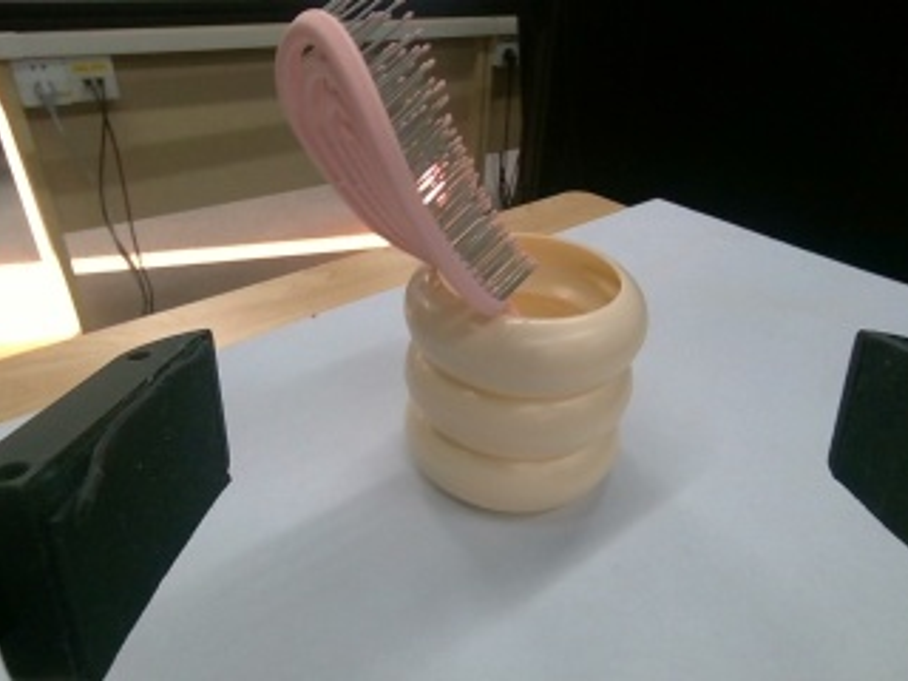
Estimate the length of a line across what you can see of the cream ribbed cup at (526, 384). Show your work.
Physical span ≈ 12.7 cm
Edge pixels: (526, 236), (526, 512)
Span in pixels = 512 - 236 = 276 px
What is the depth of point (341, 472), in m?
0.295
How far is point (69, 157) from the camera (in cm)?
127.3
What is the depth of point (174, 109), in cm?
135.0
